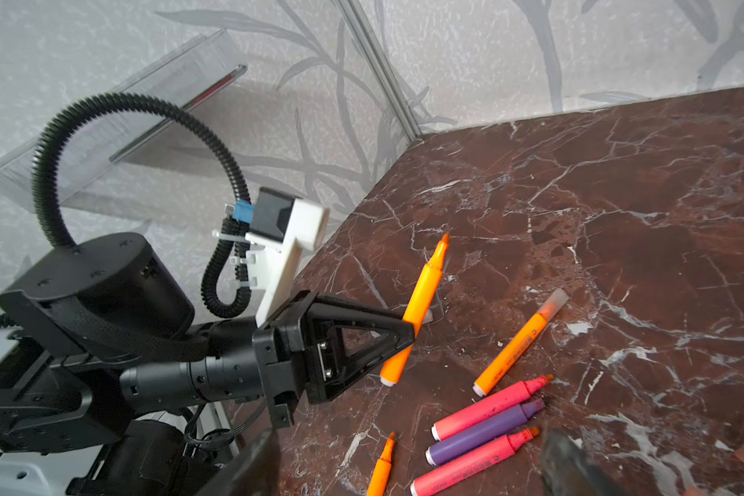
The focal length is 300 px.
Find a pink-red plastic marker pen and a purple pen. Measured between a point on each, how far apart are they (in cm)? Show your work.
Pink-red plastic marker pen: pixel (500, 448), depth ≈ 25.8 cm
Purple pen: pixel (449, 448), depth ≈ 27.9 cm
Difference in the image plane ≈ 4.2 cm
Depth difference = 27.9 - 25.8 = 2.1 cm
Distance = √(difference in the image plane² + depth difference²) = √(4.2² + 2.1²) = 4.7 cm
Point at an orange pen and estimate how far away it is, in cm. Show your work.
Pixel: (509, 354)
Edges: (476, 393), (564, 291)
Size in the image = √((564 - 476)² + (393 - 291)²) = 135 px
Real size ≈ 13.5 cm
Distance from the camera = focal length · real size / size in the image = 300 · 13.5 / 135 = 30.0 cm
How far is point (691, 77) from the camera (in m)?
0.432
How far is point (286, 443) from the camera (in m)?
0.395
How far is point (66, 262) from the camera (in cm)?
17.9
